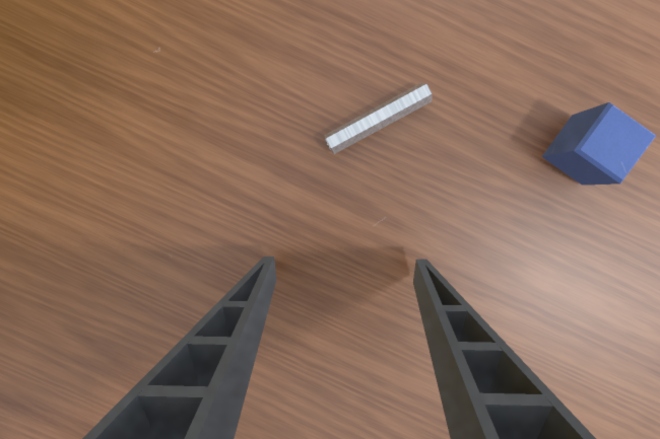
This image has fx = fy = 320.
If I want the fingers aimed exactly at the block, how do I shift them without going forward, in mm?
91 millimetres to the right, then 50 millimetres up
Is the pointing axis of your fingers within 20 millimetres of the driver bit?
no
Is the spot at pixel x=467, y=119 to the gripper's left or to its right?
right
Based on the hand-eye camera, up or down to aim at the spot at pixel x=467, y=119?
up
